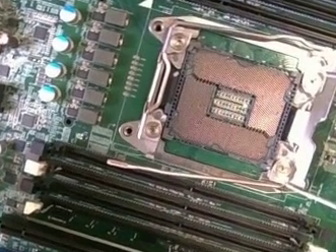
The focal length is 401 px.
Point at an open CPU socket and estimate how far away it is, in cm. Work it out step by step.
Location: (226, 108)
Edge pixels: (209, 174), (236, 31)
Size in the image = sqrt((236 - 209)**2 + (174 - 31)**2) = 146 px
Physical size ~ 7.4 cm
Depth = focal length * physical size / size in the image = 401 * 7.4 / 146 = 20.3 cm
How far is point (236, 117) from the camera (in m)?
0.207
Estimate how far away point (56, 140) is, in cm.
21.5
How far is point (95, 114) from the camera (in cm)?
20.4
